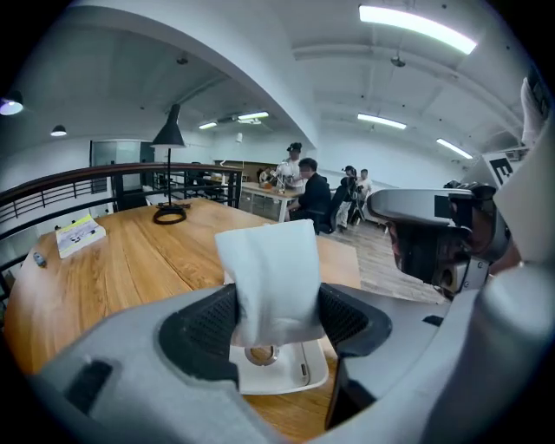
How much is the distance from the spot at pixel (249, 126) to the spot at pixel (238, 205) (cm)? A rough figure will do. about 527 centimetres
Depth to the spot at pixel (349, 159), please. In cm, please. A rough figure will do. about 383 centimetres
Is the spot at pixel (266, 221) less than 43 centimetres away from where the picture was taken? no
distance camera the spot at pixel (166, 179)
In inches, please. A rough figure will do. about 128 inches
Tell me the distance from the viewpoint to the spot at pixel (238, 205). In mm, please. about 1774 millimetres
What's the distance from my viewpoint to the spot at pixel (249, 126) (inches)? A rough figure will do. about 199 inches
